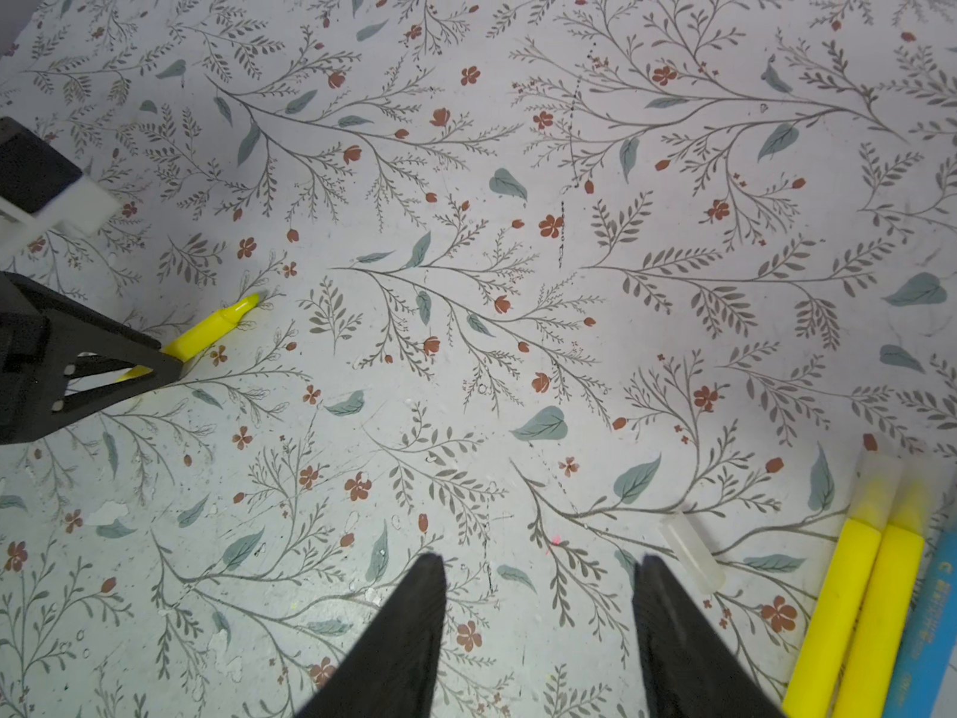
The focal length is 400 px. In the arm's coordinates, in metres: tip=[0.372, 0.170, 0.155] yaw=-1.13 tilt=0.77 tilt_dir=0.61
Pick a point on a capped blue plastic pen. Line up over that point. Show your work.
Capped blue plastic pen: at (942, 610)
Spot straight below the gripper: (580, 523)
Gap right in the image ≈ 0.167 m
Gap up in the image ≈ -0.030 m
Image right, in the arm's axes = (cos(yaw), sin(yaw)) = (cos(-1.13), sin(-1.13)) = (0.427, -0.904)
Image up, in the arm's axes = (-sin(yaw), cos(yaw)) = (0.904, 0.427)
Move = gap right × image right + gap up × image up = 0.167 × (0.427, -0.904) + (-0.030) × (0.904, 0.427) = (0.044, -0.164) m
New position = tip + move = (0.372, 0.170) + (0.044, -0.164) = (0.416, 0.006) m
Distance to move = √(0.044² + (-0.164)²) = 0.170 m
Lined up to begin with (within 0.02 m)? 0.170 ≥ 0.02, so no
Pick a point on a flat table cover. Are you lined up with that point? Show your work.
Flat table cover: at (591, 349)
Spot straight below the gripper: (580, 523)
Gap right in the image ≈ 0.009 m
Gap up in the image ≈ 0.096 m
Image right, in the arm's axes = (cos(yaw), sin(yaw)) = (cos(-1.13), sin(-1.13)) = (0.427, -0.904)
Image up, in the arm's axes = (-sin(yaw), cos(yaw)) = (0.904, 0.427)
Move = gap right × image right + gap up × image up = 0.009 × (0.427, -0.904) + 0.096 × (0.904, 0.427) = (0.091, 0.033) m
New position = tip + move = (0.372, 0.170) + (0.091, 0.033) = (0.463, 0.203) m
Distance to move = √(0.091² + 0.033²) = 0.097 m
Lined up (within 0.02 m)? 0.097 ≥ 0.02, so no
